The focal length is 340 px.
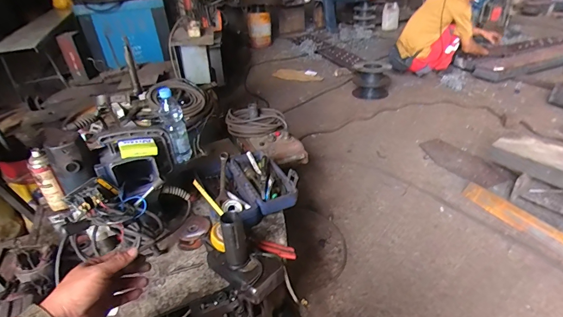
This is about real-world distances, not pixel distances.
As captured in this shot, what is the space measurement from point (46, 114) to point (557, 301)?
195.8 centimetres

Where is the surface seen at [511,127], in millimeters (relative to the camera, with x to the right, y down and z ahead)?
(1198, -162, 1755)

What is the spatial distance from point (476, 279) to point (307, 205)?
0.66 metres

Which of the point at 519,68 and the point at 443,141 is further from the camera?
the point at 519,68

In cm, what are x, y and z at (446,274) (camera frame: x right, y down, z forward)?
(53.7, 37.6, 109.3)

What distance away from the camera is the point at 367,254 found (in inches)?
46.30

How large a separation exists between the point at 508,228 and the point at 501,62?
1.56 meters

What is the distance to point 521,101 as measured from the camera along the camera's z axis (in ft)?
6.67

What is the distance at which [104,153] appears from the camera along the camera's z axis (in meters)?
0.77

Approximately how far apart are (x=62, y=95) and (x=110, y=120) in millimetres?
743

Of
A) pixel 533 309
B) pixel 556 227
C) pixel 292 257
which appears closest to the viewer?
pixel 292 257

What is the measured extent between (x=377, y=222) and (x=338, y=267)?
0.27 m

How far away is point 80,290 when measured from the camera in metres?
0.45

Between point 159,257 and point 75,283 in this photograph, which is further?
point 159,257

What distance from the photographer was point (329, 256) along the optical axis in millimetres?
1186

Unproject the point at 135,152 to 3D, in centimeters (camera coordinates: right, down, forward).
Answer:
(-31.9, -1.3, 74.3)

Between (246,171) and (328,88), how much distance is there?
157.9 cm

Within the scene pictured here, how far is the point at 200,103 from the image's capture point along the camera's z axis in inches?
49.29

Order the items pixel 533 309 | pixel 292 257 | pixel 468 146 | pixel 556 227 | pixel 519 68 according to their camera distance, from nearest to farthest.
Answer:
pixel 292 257, pixel 533 309, pixel 556 227, pixel 468 146, pixel 519 68

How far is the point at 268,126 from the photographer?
4.288 ft

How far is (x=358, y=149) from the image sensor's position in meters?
1.73

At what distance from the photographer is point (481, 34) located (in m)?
2.29

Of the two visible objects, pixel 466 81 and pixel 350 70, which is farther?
pixel 350 70
